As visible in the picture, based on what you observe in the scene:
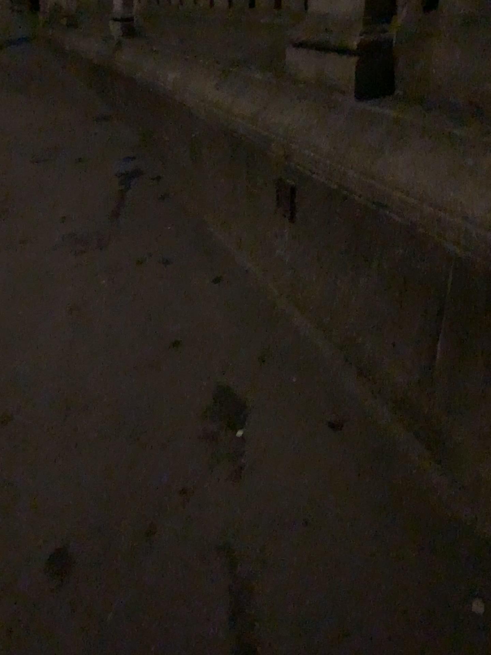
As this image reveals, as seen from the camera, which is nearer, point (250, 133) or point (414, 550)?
point (414, 550)

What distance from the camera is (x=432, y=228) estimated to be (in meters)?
1.18

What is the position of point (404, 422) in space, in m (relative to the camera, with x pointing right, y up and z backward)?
(0.44, -0.28, -1.50)

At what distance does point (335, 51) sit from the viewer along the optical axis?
1615 mm

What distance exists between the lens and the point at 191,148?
276 centimetres

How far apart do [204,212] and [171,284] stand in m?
0.53

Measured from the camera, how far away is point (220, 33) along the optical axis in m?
2.96

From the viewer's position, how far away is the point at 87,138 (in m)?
4.31

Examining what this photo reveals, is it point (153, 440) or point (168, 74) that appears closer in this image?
point (153, 440)

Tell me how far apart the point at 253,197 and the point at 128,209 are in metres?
1.17

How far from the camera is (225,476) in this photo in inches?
60.4

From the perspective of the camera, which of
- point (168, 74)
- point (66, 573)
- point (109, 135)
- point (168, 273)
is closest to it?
point (66, 573)

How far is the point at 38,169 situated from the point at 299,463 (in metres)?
3.15

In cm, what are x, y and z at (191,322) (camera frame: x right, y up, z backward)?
(-21, -1, -215)

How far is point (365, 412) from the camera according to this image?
1626 mm

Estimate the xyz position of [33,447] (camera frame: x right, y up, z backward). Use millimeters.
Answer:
(-645, -389, -1656)

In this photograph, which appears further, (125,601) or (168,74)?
(168,74)

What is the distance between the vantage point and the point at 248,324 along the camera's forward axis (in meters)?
2.12

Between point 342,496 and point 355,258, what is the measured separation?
651 millimetres

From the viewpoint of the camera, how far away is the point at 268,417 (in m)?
1.71

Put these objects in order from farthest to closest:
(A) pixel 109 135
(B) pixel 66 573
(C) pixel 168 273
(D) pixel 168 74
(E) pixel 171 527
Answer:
(A) pixel 109 135 > (D) pixel 168 74 > (C) pixel 168 273 > (E) pixel 171 527 > (B) pixel 66 573

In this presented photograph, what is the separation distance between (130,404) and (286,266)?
2.49ft

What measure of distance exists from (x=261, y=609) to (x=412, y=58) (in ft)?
4.62
